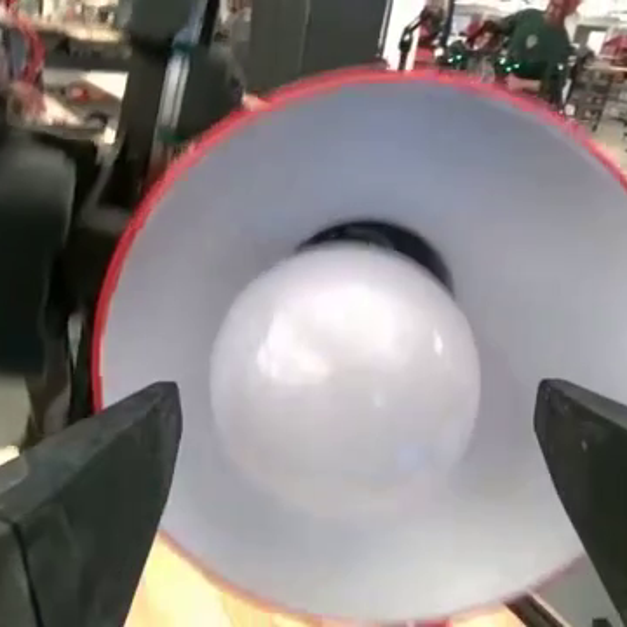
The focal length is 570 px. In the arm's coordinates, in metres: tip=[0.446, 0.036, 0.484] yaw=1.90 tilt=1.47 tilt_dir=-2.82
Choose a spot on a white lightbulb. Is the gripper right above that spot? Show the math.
White lightbulb: pixel (345, 364)
Where the gripper would land: (344, 598)
Gap right in the image ≈ -0.003 m
Gap up in the image ≈ 0.017 m
Image right, in the arm's axes = (cos(yaw), sin(yaw)) = (cos(1.90), sin(1.90)) = (-0.323, 0.946)
Image up, in the arm's axes = (-sin(yaw), cos(yaw)) = (-0.946, -0.323)
Move = gap right · image right + gap up · image up = -0.003 · (-0.323, 0.946) + 0.017 · (-0.946, -0.323) = (-0.015, -0.008) m
Target = tip + move = (0.446, 0.036) + (-0.015, -0.008) = (0.431, 0.028) m
Distance to move = √((-0.015)² + (-0.008)²) = 0.017 m
Lined up (within 0.02 m)? 0.017 < 0.02, so yes
